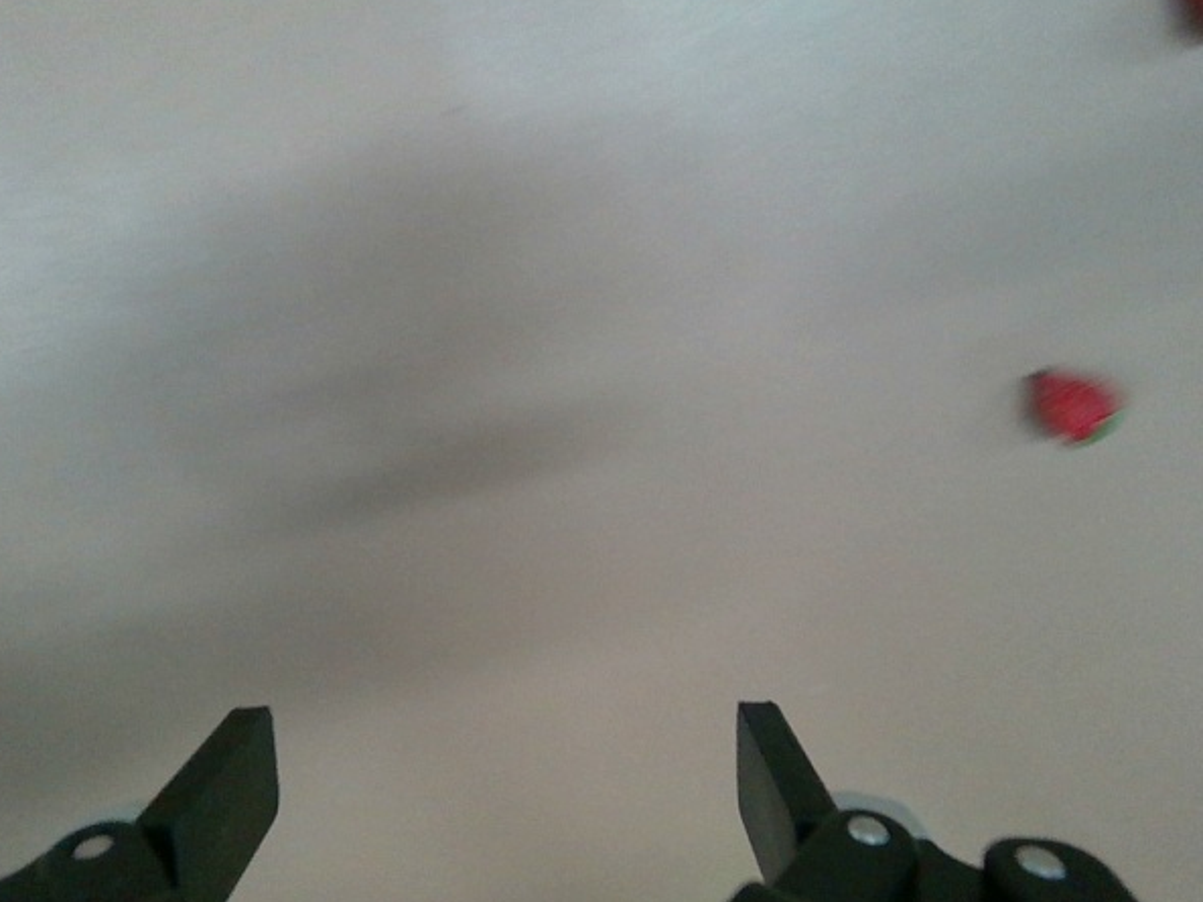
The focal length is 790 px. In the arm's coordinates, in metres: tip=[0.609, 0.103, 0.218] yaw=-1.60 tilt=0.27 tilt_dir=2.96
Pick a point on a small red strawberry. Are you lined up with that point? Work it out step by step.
Small red strawberry: at (1074, 406)
Going straight down, the gripper lands at: (549, 381)
Offset right in the image: about 0.241 m
Offset up in the image: about -0.009 m
Image right, in the arm's axes = (cos(yaw), sin(yaw)) = (cos(-1.60), sin(-1.60)) = (-0.029, -1.000)
Image up, in the arm's axes = (-sin(yaw), cos(yaw)) = (1.000, -0.029)
Move = offset right * image right + offset up * image up = 0.241 * (-0.029, -1.000) + (-0.009) * (1.000, -0.029) = (-0.016, -0.241) m
New position = tip + move = (0.609, 0.103) + (-0.016, -0.241) = (0.593, -0.138) m
Length of the move = sqrt((-0.016)^2 + (-0.241)^2) = 0.242 m
Lined up (within 0.02 m)? 0.242 >= 0.02, so no
